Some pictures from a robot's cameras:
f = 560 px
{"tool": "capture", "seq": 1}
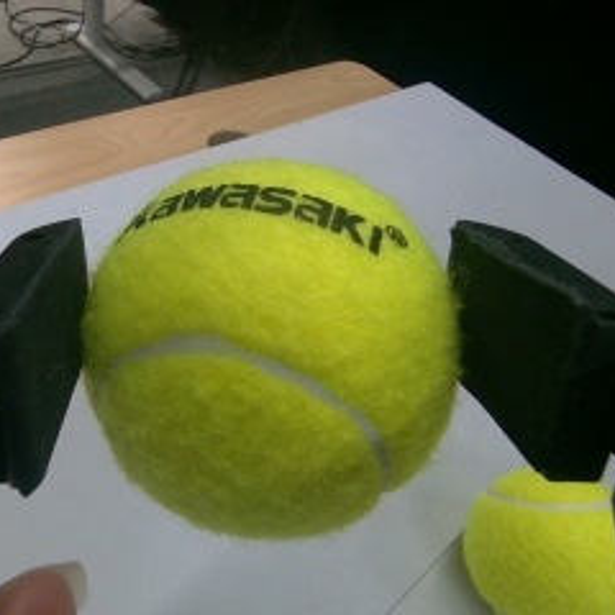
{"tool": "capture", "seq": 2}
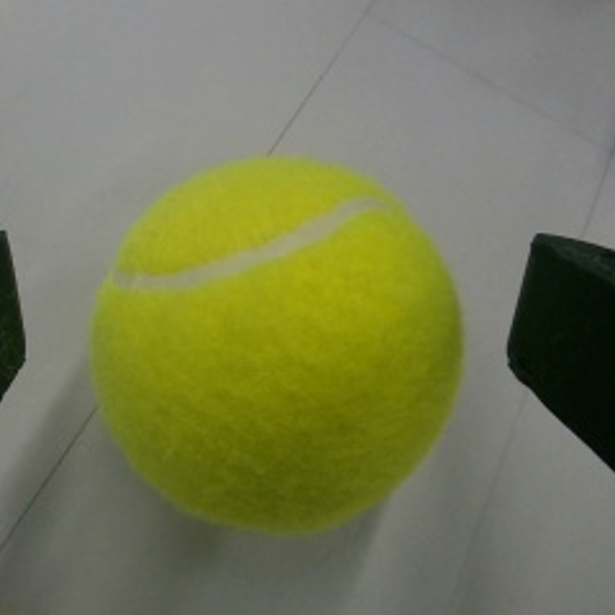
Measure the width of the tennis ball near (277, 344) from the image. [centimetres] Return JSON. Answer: {"value_cm": 5.6}
